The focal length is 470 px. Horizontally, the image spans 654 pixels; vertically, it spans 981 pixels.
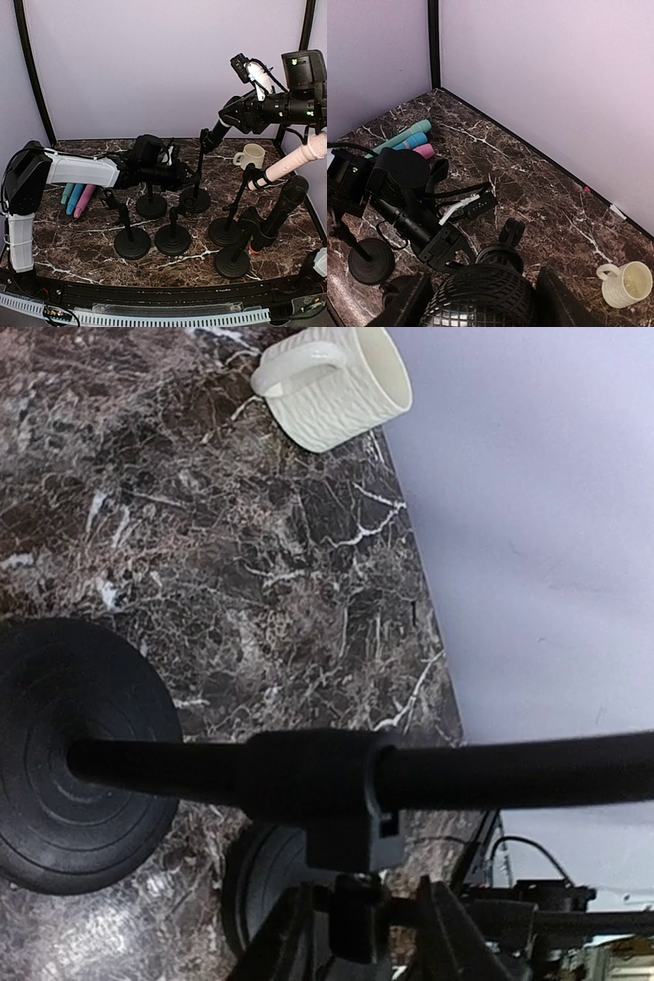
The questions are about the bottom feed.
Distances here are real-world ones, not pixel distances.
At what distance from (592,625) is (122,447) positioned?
0.527 metres

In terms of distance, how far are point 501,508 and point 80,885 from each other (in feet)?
1.821

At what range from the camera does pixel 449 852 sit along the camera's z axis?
1.549 feet

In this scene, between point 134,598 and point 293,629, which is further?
point 293,629

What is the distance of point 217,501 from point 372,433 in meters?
0.274

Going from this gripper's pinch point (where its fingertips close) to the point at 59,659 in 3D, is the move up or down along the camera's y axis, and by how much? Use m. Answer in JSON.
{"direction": "up", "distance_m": 0.053}

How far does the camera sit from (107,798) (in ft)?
0.542

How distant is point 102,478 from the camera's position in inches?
7.95

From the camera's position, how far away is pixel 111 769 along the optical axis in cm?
13.6

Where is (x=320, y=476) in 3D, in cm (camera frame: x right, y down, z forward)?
(-0.6, -14.6, 36.6)

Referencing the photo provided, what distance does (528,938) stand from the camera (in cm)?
17.1

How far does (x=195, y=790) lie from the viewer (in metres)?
0.111

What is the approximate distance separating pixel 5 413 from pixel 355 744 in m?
0.207

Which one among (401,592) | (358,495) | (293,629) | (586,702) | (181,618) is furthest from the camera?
(586,702)

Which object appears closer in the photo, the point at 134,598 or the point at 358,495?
the point at 134,598

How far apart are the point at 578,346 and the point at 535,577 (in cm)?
29.7

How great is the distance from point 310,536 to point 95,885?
271 mm

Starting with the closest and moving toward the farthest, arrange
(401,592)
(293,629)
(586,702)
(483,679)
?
1. (293,629)
2. (401,592)
3. (586,702)
4. (483,679)

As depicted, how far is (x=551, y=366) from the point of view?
0.438m

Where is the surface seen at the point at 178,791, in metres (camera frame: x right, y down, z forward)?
(-0.040, 0.036, 0.117)

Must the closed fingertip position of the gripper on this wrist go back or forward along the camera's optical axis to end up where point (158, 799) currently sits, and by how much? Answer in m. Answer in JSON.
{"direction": "forward", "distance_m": 0.093}

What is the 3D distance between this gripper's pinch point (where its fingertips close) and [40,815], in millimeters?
124

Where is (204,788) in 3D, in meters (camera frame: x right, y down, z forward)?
(-0.030, 0.033, 0.108)

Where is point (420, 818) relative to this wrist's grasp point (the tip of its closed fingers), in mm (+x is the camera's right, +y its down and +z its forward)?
(81, 104, 334)

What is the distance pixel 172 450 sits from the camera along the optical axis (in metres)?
0.241

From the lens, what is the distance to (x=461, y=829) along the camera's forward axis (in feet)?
1.674

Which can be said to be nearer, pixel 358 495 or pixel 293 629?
pixel 293 629
